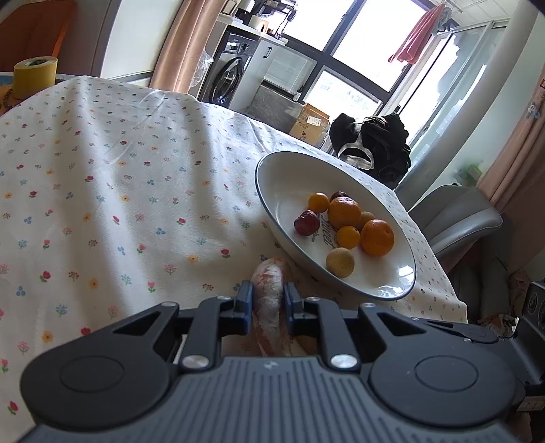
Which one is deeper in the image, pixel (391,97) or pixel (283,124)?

pixel (283,124)

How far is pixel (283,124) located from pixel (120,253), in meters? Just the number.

2.79

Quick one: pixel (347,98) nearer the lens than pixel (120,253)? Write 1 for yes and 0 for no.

0

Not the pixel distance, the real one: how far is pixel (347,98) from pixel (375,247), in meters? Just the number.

2.72

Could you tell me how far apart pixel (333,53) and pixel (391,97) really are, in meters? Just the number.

0.77

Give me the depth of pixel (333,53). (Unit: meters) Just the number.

2.15

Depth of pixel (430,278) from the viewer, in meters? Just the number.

0.34

